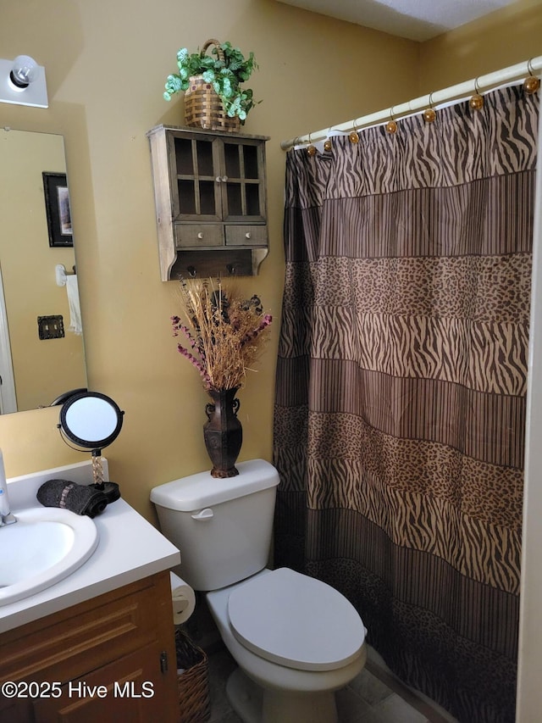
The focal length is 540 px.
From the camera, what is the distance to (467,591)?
167cm

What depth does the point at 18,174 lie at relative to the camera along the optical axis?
1522mm

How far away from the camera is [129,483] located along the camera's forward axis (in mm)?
1854

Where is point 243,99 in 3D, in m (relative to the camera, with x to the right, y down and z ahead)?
(-0.09, -0.83, 1.72)

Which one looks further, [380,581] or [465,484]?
[380,581]

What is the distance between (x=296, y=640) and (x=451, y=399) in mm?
847

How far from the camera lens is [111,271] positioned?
1.73 meters

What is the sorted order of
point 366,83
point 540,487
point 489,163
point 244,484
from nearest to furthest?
point 540,487, point 489,163, point 244,484, point 366,83

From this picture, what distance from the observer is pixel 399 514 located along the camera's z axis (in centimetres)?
183

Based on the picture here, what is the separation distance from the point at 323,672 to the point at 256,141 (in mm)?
1669

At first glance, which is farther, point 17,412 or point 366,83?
point 366,83

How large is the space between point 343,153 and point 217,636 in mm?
1873

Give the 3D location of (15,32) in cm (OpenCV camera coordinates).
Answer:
(-71, -91, 150)

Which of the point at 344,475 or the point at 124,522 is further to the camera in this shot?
the point at 344,475

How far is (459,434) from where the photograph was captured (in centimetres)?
166

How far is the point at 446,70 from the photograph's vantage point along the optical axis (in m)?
2.29

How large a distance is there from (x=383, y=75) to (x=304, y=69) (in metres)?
0.42

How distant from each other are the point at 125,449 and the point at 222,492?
0.36 m

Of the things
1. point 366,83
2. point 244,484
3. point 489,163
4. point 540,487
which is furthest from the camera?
point 366,83

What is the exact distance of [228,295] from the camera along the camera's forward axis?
196cm

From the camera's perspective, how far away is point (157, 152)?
172 centimetres

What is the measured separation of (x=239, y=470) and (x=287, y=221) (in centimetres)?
96

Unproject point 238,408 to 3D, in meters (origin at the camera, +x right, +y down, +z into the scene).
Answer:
(-0.12, 0.17, 2.00)
